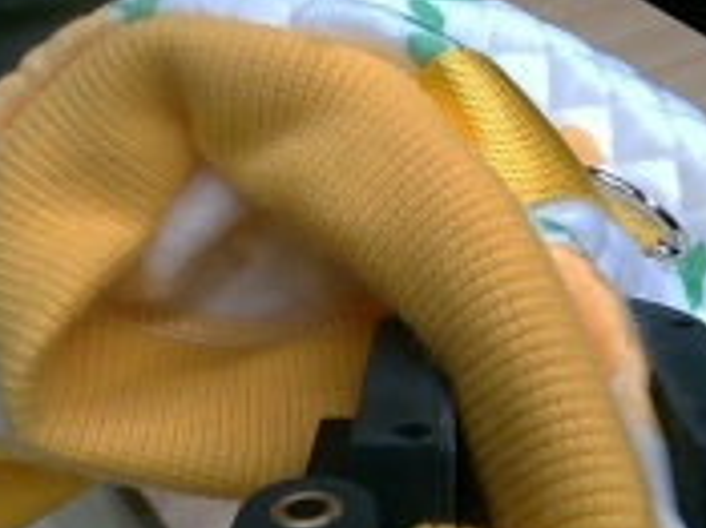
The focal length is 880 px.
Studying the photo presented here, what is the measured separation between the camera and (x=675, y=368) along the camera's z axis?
0.087 meters

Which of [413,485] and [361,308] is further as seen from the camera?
[361,308]

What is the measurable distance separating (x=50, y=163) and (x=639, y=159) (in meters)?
0.098

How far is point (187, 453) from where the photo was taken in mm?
108

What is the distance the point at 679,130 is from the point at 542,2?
464 mm

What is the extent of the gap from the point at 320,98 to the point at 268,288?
0.091ft

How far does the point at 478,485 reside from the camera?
84mm

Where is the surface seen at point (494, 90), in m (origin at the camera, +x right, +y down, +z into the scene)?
(0.019, -0.023, 0.118)

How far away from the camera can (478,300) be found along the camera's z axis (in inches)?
3.34

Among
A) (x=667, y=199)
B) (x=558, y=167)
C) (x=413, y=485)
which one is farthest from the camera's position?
(x=667, y=199)

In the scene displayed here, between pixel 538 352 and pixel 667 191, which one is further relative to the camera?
pixel 667 191

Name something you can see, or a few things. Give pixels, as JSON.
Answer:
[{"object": "small metal ring", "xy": [635, 203]}]

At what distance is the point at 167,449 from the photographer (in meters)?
0.109

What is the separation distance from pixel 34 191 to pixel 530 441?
0.201 ft

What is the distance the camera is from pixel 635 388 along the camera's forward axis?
0.087 metres

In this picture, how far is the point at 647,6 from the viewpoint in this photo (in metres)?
0.593

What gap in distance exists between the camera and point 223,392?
0.368 feet

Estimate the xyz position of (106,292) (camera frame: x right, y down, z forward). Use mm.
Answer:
(-30, 4, 112)
